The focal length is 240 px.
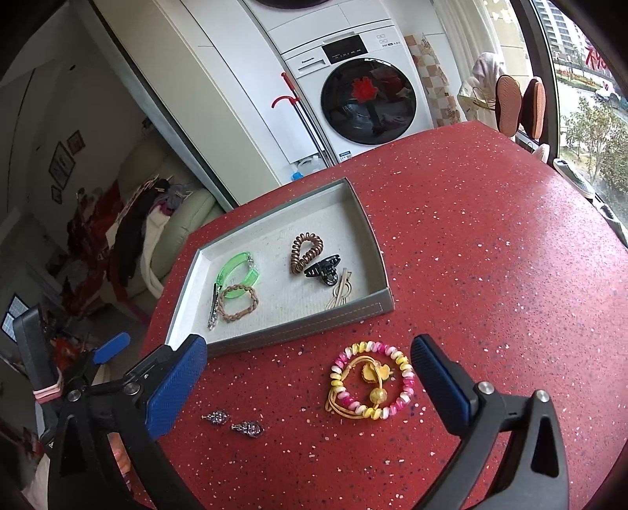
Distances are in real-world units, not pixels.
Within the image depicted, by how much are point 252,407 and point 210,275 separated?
25.4 cm

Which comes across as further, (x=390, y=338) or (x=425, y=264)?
(x=425, y=264)

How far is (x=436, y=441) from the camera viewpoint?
0.120 metres

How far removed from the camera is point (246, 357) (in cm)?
25.1

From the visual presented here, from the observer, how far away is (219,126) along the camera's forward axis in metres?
0.869

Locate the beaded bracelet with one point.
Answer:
(371, 381)

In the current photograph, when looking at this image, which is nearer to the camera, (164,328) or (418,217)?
(418,217)

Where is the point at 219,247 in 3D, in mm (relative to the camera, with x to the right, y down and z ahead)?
(-155, -36, 408)

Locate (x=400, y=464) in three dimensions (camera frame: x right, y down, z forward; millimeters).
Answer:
(67, 142, 121)

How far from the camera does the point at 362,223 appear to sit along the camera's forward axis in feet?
0.959

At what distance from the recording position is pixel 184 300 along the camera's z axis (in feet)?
1.118

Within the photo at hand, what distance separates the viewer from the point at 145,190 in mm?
1063

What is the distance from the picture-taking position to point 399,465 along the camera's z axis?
12.1 cm

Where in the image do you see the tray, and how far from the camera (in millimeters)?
(298, 328), 216 millimeters

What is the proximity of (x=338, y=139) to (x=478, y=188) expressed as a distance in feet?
3.536

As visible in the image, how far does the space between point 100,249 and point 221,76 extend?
1.576 m

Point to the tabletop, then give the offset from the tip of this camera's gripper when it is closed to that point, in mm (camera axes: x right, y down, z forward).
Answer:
(491, 274), offset (170, -30, 48)

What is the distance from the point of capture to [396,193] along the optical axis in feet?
1.028

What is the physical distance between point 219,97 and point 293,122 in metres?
0.466

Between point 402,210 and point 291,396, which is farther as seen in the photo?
point 402,210
